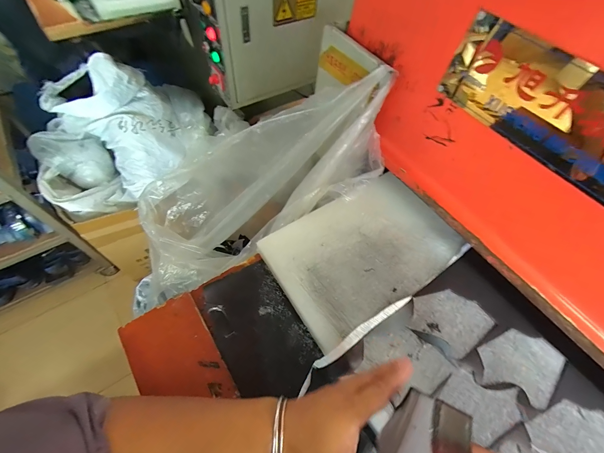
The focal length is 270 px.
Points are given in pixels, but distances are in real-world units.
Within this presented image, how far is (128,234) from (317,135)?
931 millimetres

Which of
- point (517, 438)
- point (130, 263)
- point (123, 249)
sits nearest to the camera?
point (517, 438)

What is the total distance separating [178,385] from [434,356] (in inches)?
14.78

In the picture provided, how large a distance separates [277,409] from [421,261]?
0.347 m

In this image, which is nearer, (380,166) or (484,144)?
(484,144)

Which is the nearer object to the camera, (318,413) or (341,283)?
(318,413)

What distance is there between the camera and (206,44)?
30.76 inches

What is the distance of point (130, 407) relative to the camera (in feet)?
0.887

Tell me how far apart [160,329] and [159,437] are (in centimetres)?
17.1

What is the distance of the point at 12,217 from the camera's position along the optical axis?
2.971 ft

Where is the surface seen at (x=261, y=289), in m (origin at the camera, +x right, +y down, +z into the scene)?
(-0.072, 0.111, 0.468)

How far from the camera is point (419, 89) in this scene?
0.431 m

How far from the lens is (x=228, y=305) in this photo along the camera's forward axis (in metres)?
0.422

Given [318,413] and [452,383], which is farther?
[452,383]

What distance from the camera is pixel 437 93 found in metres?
0.417

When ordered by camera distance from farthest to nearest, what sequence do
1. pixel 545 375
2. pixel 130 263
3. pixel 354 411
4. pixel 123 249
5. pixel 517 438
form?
pixel 130 263 → pixel 123 249 → pixel 545 375 → pixel 517 438 → pixel 354 411

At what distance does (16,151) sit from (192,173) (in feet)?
2.960

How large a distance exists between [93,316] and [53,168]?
2.694 ft

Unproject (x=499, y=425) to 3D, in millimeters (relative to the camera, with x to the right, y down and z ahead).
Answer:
(272, 274, 366)

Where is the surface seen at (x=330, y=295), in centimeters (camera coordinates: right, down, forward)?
(4.8, 11.5, 44.1)

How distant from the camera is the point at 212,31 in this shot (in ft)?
2.388

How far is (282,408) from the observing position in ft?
0.906

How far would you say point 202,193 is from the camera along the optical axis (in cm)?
63.6
